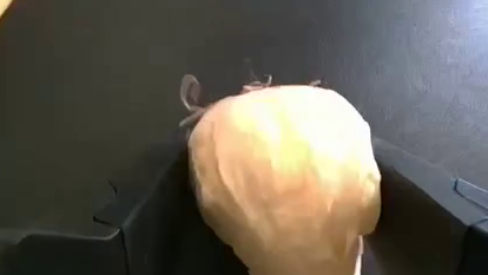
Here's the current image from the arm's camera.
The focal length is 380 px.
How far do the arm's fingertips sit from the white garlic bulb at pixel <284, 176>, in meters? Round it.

It's 0.03 m.

